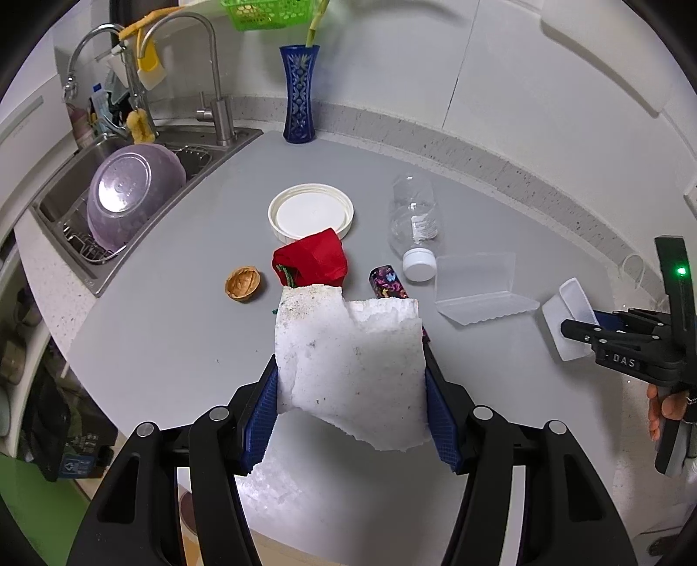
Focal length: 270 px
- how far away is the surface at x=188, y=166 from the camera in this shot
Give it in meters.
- 0.370 meters
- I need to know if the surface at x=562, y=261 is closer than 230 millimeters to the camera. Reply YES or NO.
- NO
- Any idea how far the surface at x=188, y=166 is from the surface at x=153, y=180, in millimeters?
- 94 millimeters
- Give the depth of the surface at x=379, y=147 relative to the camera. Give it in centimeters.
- 40.9 centimeters
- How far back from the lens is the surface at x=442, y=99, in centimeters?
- 31.3 centimeters
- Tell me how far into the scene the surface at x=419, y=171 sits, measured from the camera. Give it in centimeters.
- 38.0 centimeters
